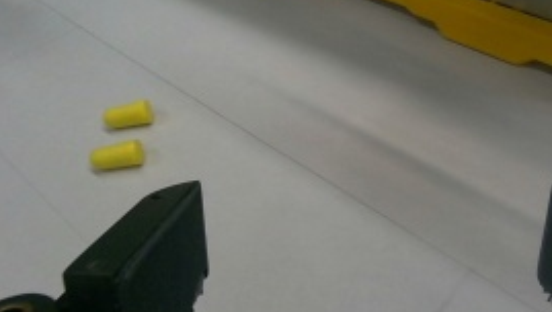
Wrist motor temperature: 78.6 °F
I need to know: is the surface at <358, 278> nearer the camera than the surface at <120, 204> is? Reply YES or NO.
Answer: YES
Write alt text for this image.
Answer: A pair of yellow earplugs on a light surface, seen between a gripper's dark jaws.
How far would I have to move to get from the surface at <475, 136> to the earplugs @ <128, 115> in a straight line?
Answer: 18.1 centimetres
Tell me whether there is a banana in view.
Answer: No, there isn't one.
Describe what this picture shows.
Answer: Two small yellow foam earplugs lie on a pale surface with thin lines, with dark gripper jaws in the foreground and part of a yellow object at the top right.
From the camera, how far is the surface at <475, 136>?
Answer: 22.0 centimetres
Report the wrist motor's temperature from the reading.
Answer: The wrist motor's temperature is 78.6 °F.
